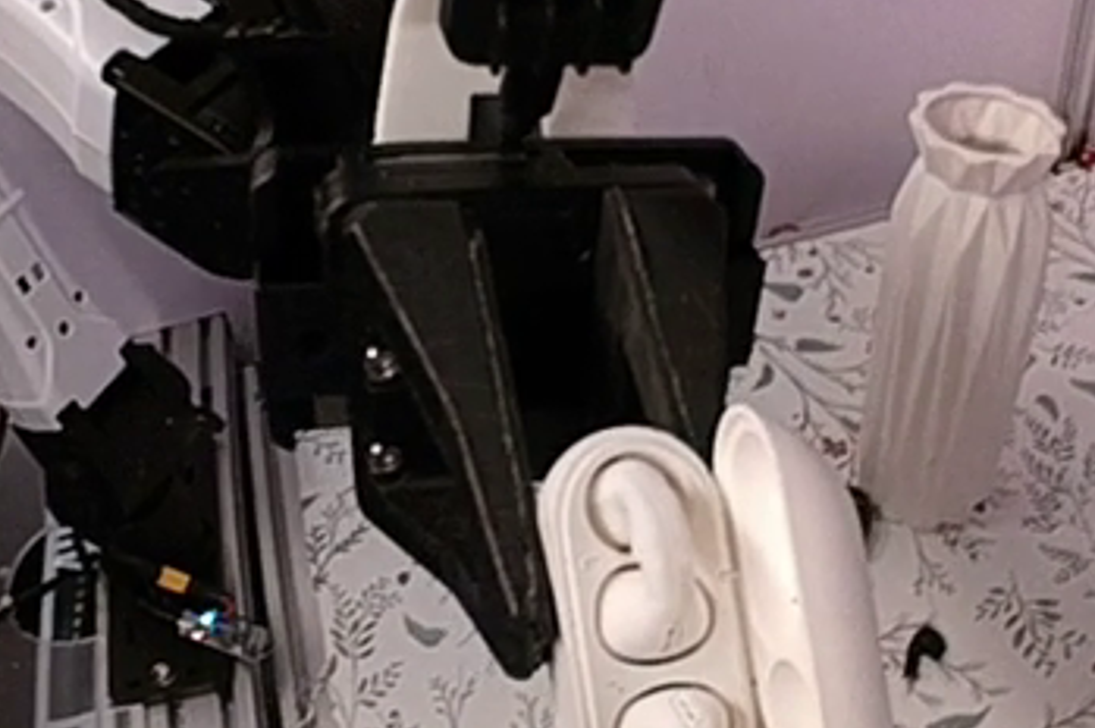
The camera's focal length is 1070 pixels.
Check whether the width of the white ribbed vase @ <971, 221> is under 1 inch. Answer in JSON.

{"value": false}

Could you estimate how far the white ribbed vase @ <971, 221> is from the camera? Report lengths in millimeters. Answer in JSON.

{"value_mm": 450}

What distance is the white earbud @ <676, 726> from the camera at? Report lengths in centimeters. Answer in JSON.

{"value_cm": 12.3}

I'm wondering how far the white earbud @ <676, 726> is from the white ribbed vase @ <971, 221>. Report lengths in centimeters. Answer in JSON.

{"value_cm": 36.6}

